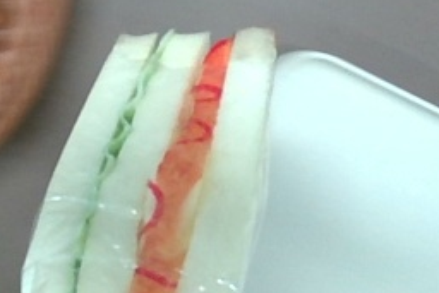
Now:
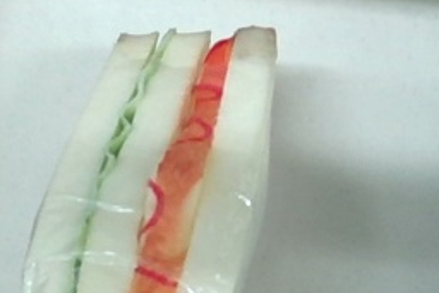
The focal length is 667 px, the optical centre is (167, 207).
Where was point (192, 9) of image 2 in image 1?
[401, 117]
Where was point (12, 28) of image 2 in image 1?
[293, 91]
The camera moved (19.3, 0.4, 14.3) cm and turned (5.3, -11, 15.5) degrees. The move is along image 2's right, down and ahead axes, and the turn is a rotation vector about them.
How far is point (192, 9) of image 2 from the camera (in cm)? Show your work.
Match in image 1: (401, 117)
Lens distortion: small
With the camera's turn undone = (401, 117) rotated by (-5.3, 11, -15.5) degrees = (523, 92)
Disparity in x = 523 - 192 = 331 px
Pixels from centre = 523 - 167 = 356 px
Depth = (focal length * move right - pixels from centre * move ahead) / disparity = (667 * 19.3 - 356 * 14.3) / 331 = (12873.1 - 5090.8) / 331 = 7782.3 / 331 = 23.5 cm
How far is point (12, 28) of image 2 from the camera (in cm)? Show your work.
Match in image 1: (293, 91)
Lens distortion: small
With the camera's turn undone = (293, 91) rotated by (-5.3, 11, -15.5) degrees = (398, 101)
Disparity in x = 398 - 12 = 386 px
Pixels from centre = 398 - 167 = 231 px
Depth = (focal length * move right - pixels from centre * move ahead) / disparity = (667 * 19.3 - 231 * 14.3) / 386 = (12873.1 - 3303.3) / 386 = 9569.8 / 386 = 24.8 cm
